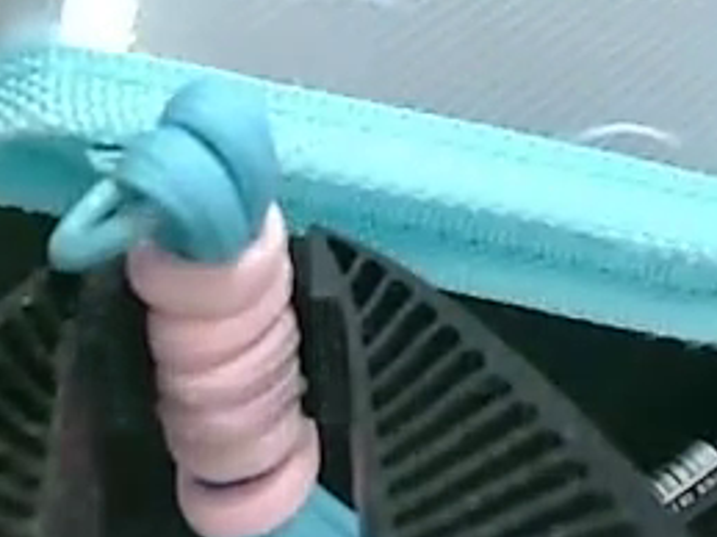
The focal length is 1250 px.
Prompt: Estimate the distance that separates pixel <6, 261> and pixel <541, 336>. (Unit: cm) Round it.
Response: 9

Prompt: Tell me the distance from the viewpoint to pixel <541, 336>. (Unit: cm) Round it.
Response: 23

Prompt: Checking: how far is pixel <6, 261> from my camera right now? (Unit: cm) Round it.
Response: 20

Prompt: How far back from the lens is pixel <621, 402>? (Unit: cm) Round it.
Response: 23

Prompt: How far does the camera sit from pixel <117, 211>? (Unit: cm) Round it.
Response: 11

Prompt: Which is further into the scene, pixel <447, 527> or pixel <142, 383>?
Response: pixel <142, 383>

